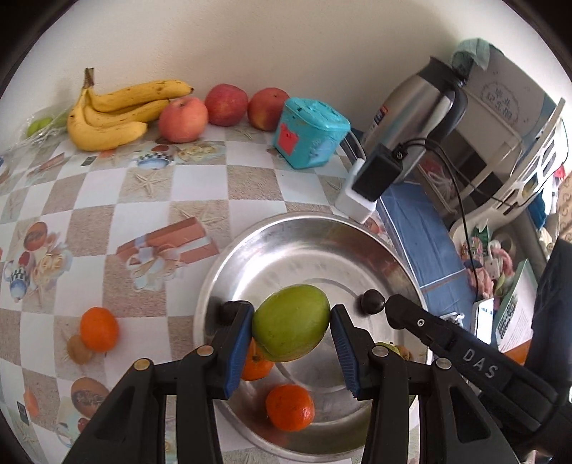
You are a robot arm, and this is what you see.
Q1. For this image, determine the depth of the charger block near 372,182. Answer in cm. Return JSON.
A1. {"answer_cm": 24.8}

Q2. Which is more close to camera, the green oval fruit near 291,328 or the steel kettle near 418,107? Return JSON.
A2. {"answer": "green oval fruit"}

Q3. Is distance camera to the spot at pixel 374,113 smaller than 74 cm? Return JSON.
A3. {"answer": true}

Q4. is the spot at pixel 226,306 closer than 7.5 cm to the camera
Return JSON.
A4. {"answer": false}

Q5. Tell me the distance from the viewpoint to the spot at pixel 391,102. Answer in cm. Return JSON.
A5. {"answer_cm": 29.5}

Q6. Quick one: depth of the teal box near 309,132, in cm? Return JSON.
A6. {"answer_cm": 24.5}

Q7. Give me the direct distance from the steel kettle near 418,107 to the charger block near 372,182. Answer in cm. Return JSON.
A7. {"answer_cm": 20.2}

Q8. Estimate the real-world distance between the steel bowl near 307,228 and the green oval fruit near 291,328. Answer in cm. Return JSON.
A8. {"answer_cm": 13.6}

